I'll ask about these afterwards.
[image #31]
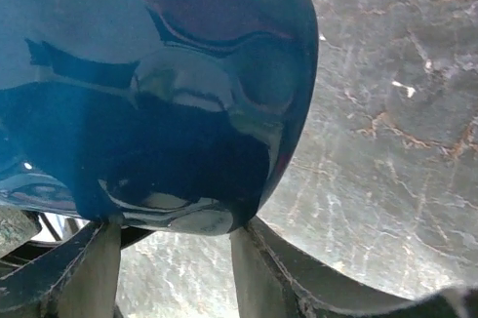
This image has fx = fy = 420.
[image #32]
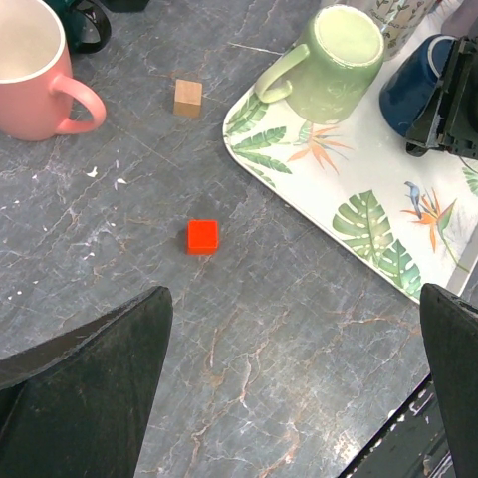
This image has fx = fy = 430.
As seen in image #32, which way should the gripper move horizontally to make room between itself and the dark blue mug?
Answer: Left.
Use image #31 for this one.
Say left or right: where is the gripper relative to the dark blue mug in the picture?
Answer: Right.
